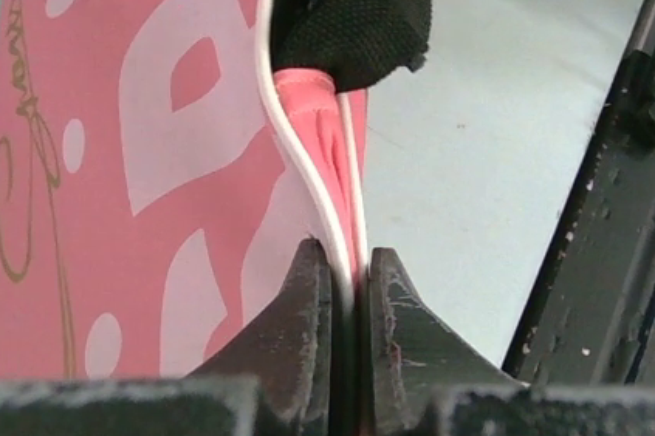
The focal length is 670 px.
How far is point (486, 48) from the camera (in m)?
0.386
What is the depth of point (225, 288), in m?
0.163
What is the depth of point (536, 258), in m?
0.356
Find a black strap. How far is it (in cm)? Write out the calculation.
Position in the image: (356, 37)
Endpoints: (285, 41), (430, 28)
Size in the image = sqrt((430 - 285)^2 + (41 - 28)^2) = 146 px
True size: about 3.3 cm
Depth = focal length * true size / size in the image = 670 * 3.3 / 146 = 15.1 cm
